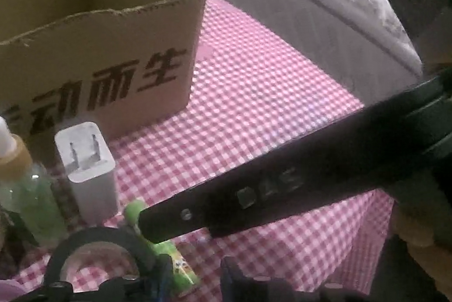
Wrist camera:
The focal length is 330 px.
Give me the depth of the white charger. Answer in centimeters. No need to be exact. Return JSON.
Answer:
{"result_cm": 18}
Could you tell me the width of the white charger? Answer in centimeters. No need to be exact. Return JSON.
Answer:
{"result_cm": 3}
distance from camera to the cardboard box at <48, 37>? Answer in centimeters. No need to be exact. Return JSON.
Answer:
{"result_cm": 14}
